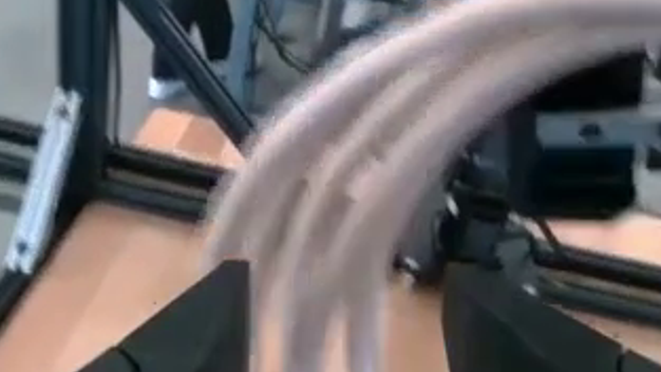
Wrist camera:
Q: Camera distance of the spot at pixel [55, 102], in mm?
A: Looks like 564 mm.
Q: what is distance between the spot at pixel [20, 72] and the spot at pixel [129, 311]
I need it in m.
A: roughly 2.12 m
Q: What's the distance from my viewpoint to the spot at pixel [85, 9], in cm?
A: Looks like 52 cm.
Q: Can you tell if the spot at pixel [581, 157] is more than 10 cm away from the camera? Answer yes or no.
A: yes
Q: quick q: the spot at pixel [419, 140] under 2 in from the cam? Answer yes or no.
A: no
